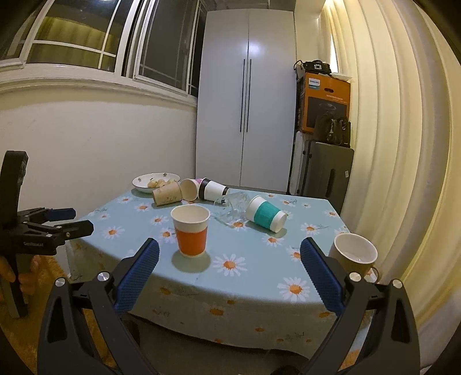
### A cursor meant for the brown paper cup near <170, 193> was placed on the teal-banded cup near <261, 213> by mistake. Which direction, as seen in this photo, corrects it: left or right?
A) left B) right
A

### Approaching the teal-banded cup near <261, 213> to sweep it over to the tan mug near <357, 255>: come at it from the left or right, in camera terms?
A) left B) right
A

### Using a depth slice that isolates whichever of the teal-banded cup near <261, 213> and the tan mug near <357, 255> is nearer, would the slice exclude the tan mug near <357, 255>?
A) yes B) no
B

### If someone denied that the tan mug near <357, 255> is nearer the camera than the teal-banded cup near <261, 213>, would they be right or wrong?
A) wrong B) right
A

